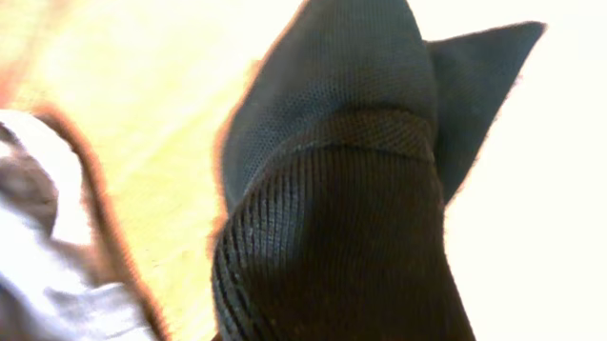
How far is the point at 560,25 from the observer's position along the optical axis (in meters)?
0.155

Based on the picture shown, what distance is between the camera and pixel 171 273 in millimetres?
296

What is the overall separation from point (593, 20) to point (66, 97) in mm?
409

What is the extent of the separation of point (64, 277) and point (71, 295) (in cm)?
1.7

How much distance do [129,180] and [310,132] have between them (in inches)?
9.95

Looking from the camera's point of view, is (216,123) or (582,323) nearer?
(582,323)

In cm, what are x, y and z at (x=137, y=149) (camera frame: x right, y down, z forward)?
(-15.1, -2.0, 28.2)

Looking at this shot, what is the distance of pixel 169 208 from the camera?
0.281m

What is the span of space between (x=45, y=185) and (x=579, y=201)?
403mm

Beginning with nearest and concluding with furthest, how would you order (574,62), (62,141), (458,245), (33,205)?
1. (574,62)
2. (458,245)
3. (33,205)
4. (62,141)

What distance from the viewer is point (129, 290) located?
300mm

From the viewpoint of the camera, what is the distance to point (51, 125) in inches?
12.69

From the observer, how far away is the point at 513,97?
16.9 centimetres

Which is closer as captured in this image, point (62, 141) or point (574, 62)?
point (574, 62)

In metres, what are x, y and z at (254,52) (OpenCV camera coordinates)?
(-0.035, -0.084, 0.221)

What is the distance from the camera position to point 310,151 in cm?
10.0

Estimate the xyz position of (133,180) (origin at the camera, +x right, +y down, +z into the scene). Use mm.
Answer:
(-160, 9, 292)

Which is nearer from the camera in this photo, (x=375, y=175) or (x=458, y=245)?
(x=375, y=175)

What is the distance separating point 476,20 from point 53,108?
38.2 cm

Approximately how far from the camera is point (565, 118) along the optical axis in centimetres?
16.2

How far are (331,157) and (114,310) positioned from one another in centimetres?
29.1

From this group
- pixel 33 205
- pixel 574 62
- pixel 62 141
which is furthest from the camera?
pixel 62 141

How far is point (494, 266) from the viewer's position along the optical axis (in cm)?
18.8
